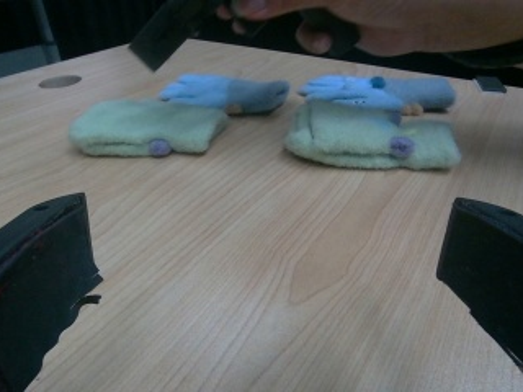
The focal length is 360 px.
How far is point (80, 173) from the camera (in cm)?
25.2
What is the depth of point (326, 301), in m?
0.157
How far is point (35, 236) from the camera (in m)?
0.068
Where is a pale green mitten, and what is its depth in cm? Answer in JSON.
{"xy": [344, 136], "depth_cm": 24.0}
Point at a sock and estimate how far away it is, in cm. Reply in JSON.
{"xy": [245, 97], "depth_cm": 32.5}
